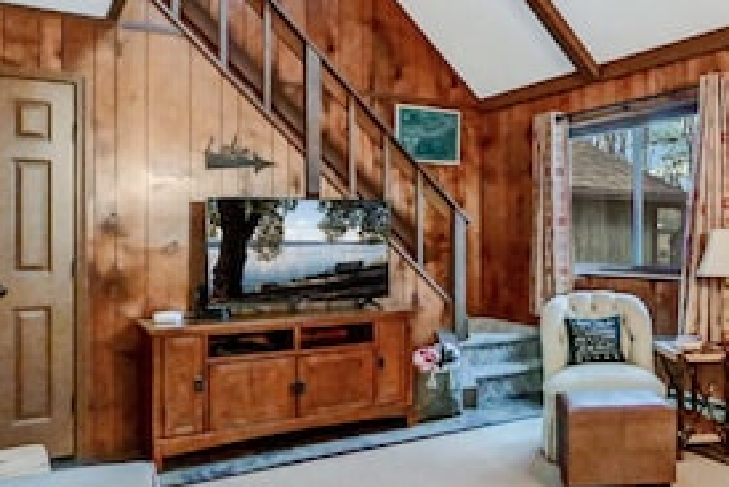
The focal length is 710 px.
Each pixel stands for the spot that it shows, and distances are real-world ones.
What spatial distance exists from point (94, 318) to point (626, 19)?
12.1 ft

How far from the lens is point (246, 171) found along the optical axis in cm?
473

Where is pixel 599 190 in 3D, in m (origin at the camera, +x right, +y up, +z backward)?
(1.97, 0.44, -5.58)

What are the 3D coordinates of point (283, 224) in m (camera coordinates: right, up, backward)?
(-0.42, 0.11, -4.48)

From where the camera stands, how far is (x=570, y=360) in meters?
3.85

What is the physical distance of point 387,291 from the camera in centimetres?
472

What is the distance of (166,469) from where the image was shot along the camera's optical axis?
13.4 ft

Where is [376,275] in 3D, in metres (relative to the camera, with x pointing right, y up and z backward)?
(0.13, -0.21, -4.70)

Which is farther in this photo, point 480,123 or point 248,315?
point 480,123

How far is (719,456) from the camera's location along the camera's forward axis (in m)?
3.48

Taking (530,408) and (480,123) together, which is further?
(480,123)

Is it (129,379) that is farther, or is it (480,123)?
(480,123)

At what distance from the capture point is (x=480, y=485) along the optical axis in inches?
133

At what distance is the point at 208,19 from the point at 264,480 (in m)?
3.35

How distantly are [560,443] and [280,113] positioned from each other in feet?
11.1

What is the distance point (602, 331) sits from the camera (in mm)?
3836

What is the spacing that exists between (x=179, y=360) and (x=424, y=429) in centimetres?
147

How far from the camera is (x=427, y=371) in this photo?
4.59m

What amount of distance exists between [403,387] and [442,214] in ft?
6.23

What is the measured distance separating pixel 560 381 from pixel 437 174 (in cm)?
285

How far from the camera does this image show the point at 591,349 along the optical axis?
3.81 meters
